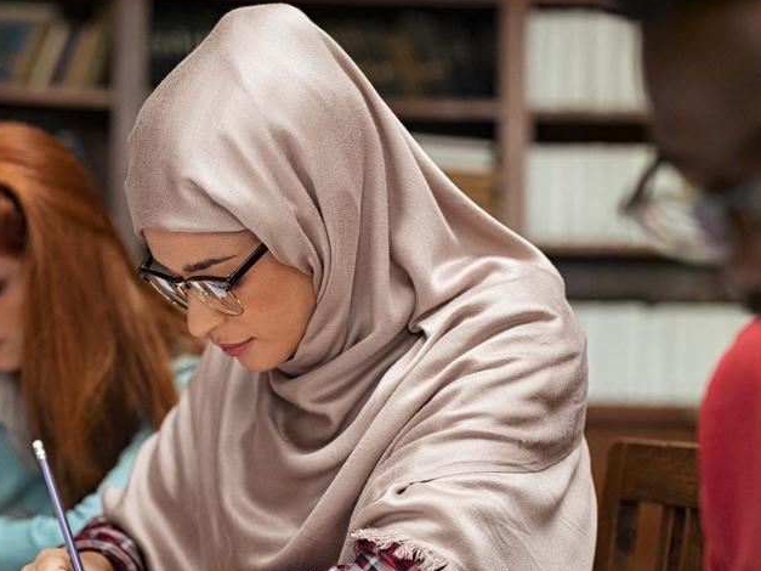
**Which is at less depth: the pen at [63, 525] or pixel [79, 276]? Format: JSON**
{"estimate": "pen at [63, 525]"}

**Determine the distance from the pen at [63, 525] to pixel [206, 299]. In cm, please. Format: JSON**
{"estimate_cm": 21}

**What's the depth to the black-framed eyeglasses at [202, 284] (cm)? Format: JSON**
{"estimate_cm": 177}

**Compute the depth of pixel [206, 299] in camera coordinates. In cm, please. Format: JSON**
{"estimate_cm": 178}

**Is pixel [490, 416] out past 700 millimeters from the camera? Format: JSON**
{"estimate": true}

